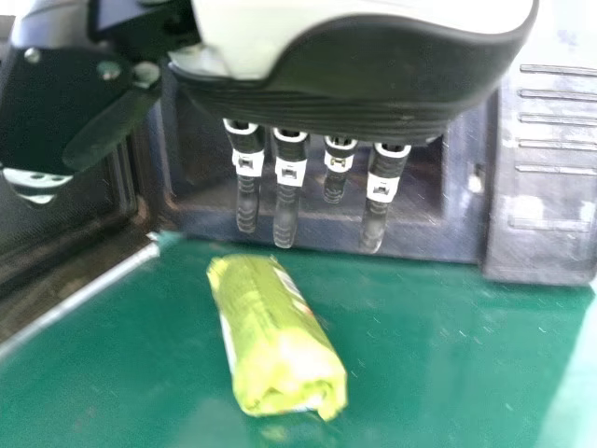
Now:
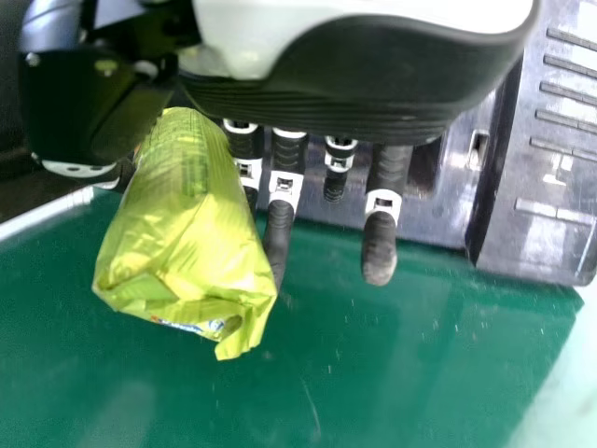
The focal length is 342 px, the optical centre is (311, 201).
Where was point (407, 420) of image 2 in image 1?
[415, 406]
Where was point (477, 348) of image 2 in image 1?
[479, 348]
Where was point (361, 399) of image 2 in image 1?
[382, 392]
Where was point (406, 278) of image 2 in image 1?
[426, 292]
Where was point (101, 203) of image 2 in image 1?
[168, 255]
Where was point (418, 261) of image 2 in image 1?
[435, 276]
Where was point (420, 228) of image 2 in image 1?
[436, 249]
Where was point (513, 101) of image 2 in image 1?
[498, 135]
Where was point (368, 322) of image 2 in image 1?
[391, 334]
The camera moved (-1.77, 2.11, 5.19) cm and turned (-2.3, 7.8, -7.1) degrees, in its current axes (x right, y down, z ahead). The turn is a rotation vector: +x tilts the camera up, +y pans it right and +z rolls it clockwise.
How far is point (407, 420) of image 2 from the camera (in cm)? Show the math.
Same point in image 1: (415, 406)
Lens distortion: too large to triangulate
Depth ~ 11.5 cm
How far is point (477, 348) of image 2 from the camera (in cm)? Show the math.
Same point in image 1: (479, 348)
Lens distortion: too large to triangulate
Depth ~ 15.6 cm
